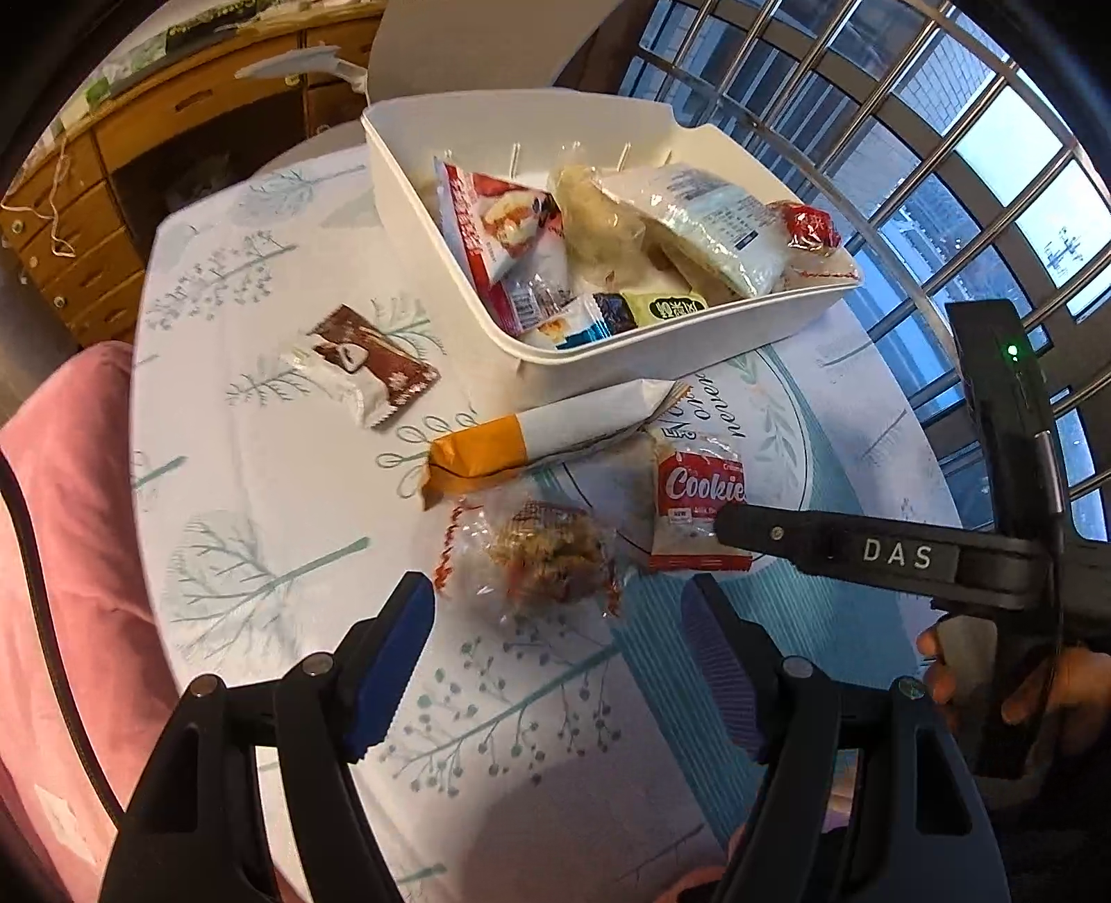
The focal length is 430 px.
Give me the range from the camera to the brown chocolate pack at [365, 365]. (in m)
0.201
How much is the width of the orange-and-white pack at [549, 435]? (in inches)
0.9
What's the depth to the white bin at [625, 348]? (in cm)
15.8
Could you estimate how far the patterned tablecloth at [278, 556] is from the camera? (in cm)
17.5
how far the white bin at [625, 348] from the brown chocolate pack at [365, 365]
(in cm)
13.2
